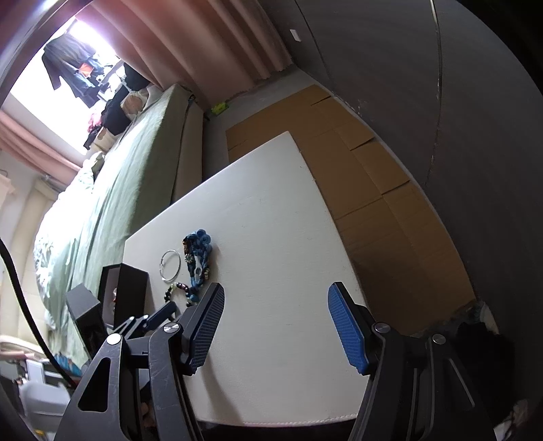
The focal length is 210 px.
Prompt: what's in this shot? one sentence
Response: A wrist-camera view of a bedroom, with black gripper fingers over a white table holding a few beaded items and a small black box, a bed with a pale green cover to the left, and brown cardboard on the floor.

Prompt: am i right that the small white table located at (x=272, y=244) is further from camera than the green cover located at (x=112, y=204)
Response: no

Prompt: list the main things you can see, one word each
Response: table, bed, curtains, cardboard, gripper, beads, box, clothes

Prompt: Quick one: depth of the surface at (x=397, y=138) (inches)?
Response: It's about 22.6 inches away.

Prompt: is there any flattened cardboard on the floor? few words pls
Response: Yes, there is.

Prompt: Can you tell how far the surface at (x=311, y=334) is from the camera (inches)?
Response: Maybe 6.8 inches.

